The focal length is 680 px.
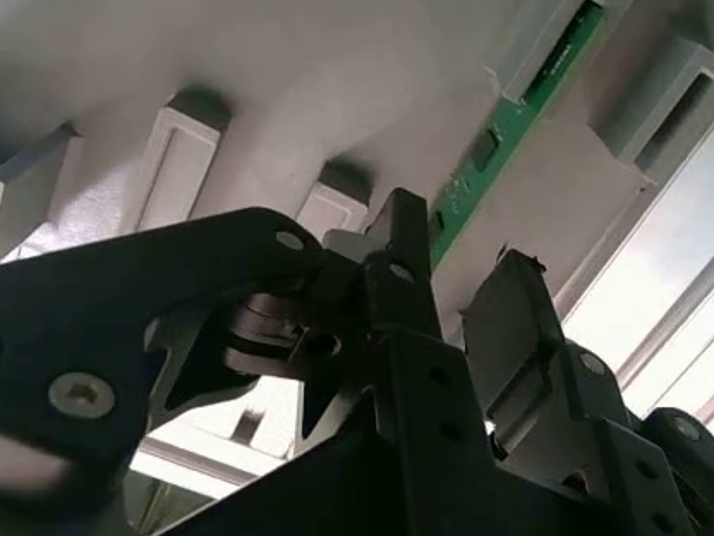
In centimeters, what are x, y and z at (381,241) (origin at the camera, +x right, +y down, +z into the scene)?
(0.5, -0.5, 13.5)

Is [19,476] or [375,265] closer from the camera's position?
[19,476]

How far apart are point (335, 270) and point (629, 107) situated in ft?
0.371

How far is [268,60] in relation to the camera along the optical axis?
0.197 meters

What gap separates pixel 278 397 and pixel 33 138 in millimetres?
126

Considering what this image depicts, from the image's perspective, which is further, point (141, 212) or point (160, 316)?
point (141, 212)

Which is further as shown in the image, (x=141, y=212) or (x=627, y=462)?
(x=141, y=212)

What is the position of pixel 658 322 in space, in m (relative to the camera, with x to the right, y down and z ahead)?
(0.110, 0.020, 0.239)

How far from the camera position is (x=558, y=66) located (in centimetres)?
17.0

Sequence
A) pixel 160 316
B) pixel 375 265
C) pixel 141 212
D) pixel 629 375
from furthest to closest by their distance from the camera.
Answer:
1. pixel 629 375
2. pixel 141 212
3. pixel 375 265
4. pixel 160 316

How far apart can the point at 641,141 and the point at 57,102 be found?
167 mm

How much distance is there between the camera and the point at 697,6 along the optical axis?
0.592 ft

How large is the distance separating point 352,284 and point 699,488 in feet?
0.219

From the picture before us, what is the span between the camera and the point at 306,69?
19.7 cm

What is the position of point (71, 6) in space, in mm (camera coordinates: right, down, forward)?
(-78, -72, 194)

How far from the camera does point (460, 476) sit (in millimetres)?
76

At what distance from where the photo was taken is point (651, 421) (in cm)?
11.7

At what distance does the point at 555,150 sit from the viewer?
0.665 feet

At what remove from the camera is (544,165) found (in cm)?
20.6

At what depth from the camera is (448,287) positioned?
9.01 inches

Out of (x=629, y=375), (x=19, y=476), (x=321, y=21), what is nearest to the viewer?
(x=19, y=476)

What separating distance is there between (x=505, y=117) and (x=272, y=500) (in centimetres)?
14.3

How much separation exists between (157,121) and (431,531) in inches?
6.24
